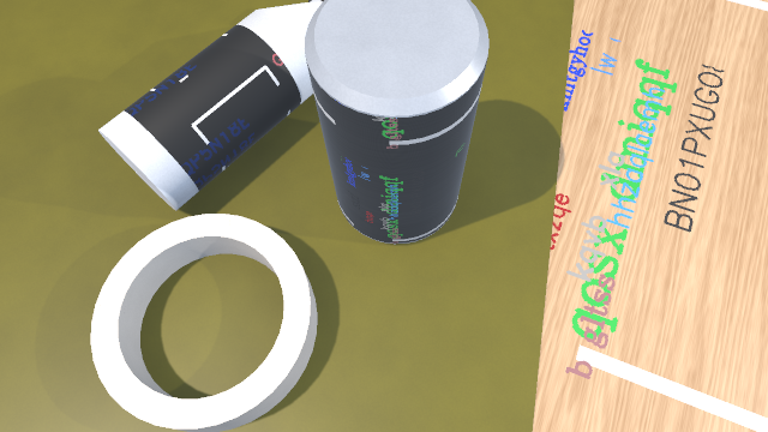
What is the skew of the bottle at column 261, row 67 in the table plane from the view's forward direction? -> 46°
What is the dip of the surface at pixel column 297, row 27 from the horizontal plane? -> 33°
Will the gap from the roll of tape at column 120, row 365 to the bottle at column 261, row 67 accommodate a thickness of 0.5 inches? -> no
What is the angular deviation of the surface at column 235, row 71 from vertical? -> 69°
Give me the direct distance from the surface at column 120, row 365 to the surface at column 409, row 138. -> 6.5 inches
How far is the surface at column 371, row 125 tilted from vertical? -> 0°
